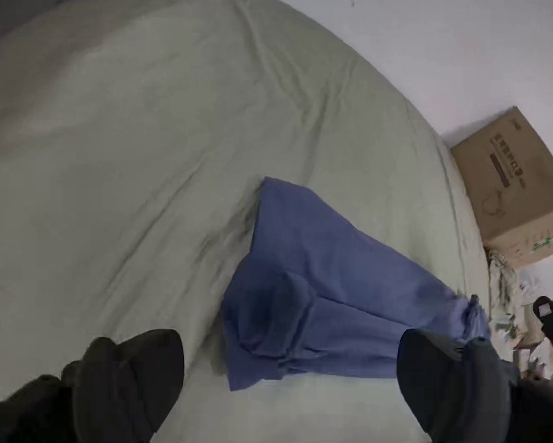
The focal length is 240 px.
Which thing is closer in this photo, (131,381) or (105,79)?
(131,381)

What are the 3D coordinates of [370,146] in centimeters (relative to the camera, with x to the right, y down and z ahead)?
(16.6, -13.5, 39.0)

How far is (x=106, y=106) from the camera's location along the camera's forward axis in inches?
6.50

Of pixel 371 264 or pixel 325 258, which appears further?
pixel 371 264

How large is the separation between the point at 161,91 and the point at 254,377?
0.878 ft

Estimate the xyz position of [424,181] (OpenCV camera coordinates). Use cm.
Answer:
(36.1, -10.0, 50.2)

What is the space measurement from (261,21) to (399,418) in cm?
74.4

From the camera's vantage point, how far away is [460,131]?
0.971m

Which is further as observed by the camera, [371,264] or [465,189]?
[465,189]

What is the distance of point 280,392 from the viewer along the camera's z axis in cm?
14.6

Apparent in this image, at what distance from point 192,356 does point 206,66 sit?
0.312 m

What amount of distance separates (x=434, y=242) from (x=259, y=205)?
38.2 centimetres

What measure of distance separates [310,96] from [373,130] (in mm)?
165

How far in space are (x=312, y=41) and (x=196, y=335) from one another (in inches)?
26.99

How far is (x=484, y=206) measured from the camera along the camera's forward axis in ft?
2.659

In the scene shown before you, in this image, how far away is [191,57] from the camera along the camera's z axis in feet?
0.816

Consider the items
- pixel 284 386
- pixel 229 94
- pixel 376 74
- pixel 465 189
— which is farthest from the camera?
pixel 465 189

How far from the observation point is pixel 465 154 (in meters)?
0.980

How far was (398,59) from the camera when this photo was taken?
2.539 feet

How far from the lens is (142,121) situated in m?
0.180

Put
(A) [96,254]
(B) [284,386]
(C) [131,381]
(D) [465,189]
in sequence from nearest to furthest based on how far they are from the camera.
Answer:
(C) [131,381] → (A) [96,254] → (B) [284,386] → (D) [465,189]

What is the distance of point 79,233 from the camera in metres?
0.123

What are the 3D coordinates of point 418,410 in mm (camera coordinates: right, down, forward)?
(51, 69, 58)
